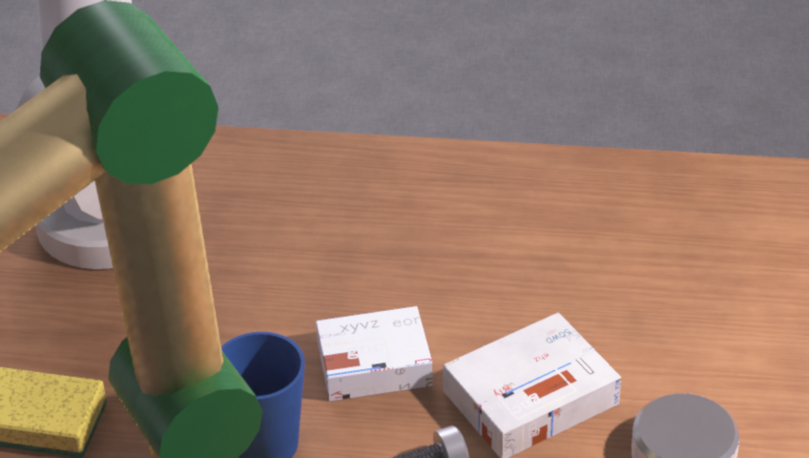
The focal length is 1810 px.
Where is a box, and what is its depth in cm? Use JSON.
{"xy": [530, 385], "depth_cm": 149.9}
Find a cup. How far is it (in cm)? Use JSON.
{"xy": [268, 375], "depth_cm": 148.9}
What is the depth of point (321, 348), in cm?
155.1
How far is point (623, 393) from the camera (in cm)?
153.5
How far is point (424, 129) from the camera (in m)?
3.04
